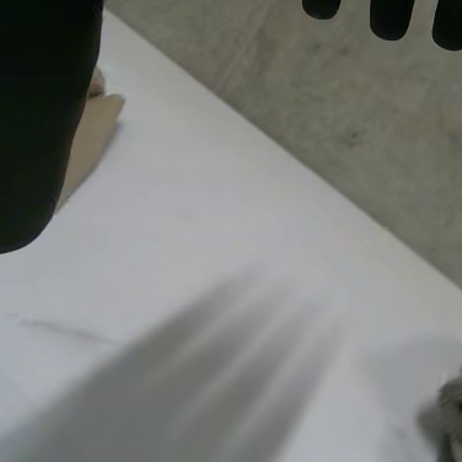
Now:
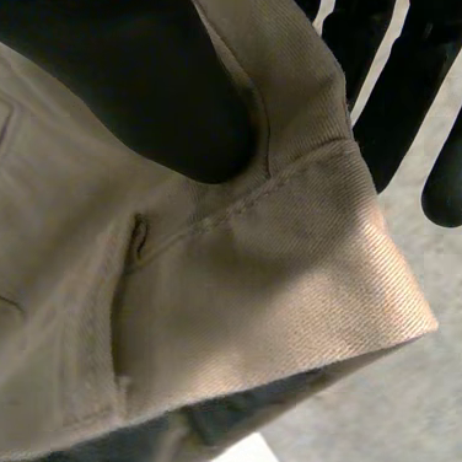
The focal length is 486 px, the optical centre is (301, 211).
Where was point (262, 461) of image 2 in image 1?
[442, 284]
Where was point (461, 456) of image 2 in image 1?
out of view
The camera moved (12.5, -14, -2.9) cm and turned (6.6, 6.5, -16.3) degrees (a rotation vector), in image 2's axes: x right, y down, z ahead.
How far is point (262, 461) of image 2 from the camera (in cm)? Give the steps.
Match in image 1: (442, 284)
Lens distortion: small
Corrected for the turn = (442, 284) rotated by (-6.6, -6.5, 16.3) degrees = (354, 369)
Shift in x = 354 - 262 = 92 px
Pixels from centre = 354 - 301 = 53 px
Depth = (focal length * move right - pixels from centre * move ahead) / shift = (486 * 12.5 - 53 * (-2.9)) / 92 = (6075 - (-153.7)) / 92 = 6228.7 / 92 = 67.7 cm
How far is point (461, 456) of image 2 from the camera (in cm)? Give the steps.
Match in image 1: out of view, so can't triangulate
Estimated depth: about 64.8 cm
